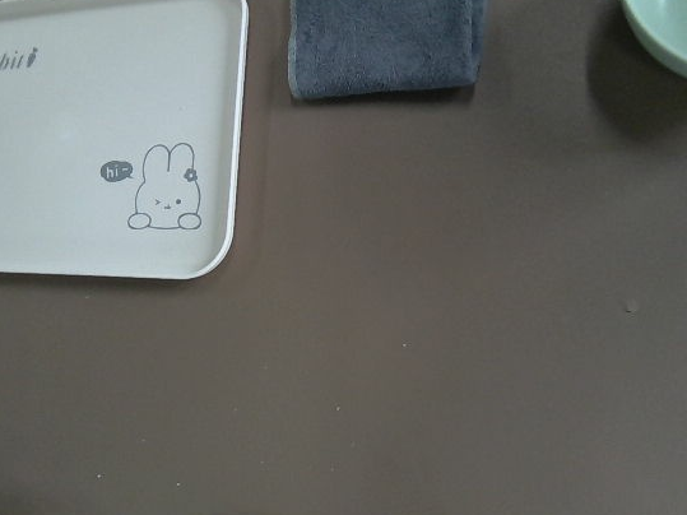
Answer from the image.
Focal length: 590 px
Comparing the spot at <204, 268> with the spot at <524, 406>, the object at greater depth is the spot at <204, 268>.
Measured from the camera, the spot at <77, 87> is forty-six centimetres away.
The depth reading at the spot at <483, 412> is thirty-five centimetres.
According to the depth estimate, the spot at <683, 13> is thirty-three centimetres from the camera.
